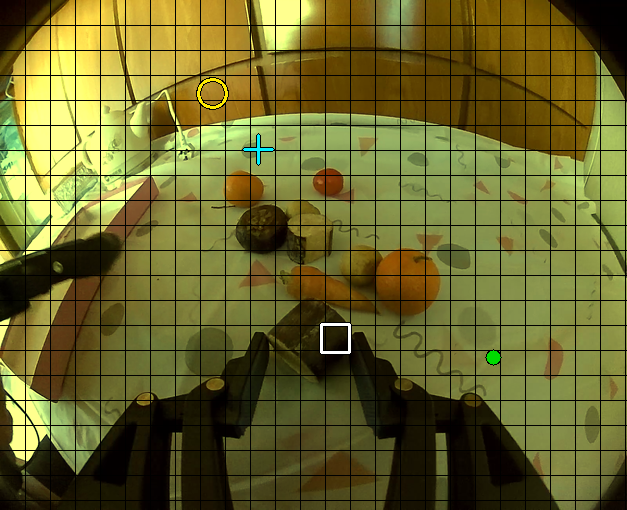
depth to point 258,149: 0.31 m.
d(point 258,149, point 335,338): 0.30 m.
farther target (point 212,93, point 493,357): Point 212,93.
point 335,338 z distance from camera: 0.10 m.
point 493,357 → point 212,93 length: 0.61 m.
